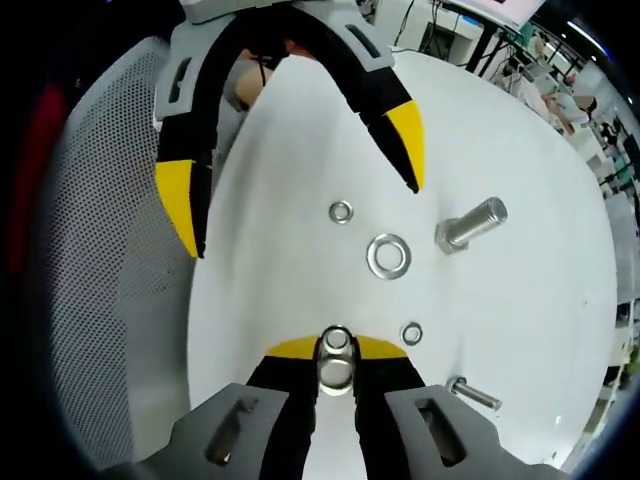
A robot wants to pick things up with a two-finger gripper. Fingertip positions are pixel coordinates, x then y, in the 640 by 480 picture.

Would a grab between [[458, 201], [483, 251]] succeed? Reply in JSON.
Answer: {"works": true}

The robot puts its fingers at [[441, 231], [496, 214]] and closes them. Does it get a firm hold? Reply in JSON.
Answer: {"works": true}

